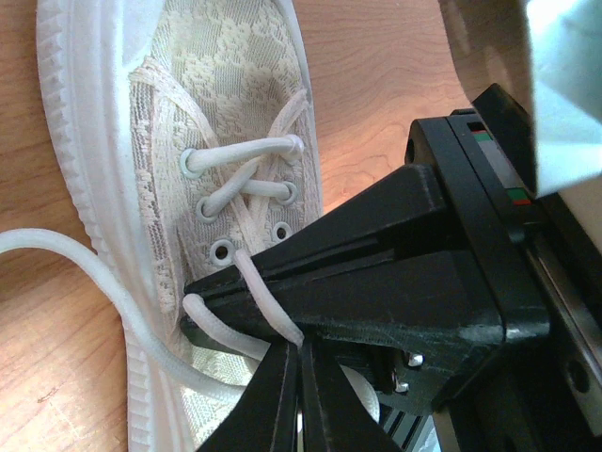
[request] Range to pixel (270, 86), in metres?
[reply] ~0.144 m.
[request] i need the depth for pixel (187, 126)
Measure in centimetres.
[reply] ~10.7 cm.
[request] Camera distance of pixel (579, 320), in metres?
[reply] ~0.071 m.
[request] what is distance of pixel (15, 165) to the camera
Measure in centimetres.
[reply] ~11.5 cm.
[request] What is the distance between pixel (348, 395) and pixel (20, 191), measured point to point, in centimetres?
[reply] ~11.8 cm.
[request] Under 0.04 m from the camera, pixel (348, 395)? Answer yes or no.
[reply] No.
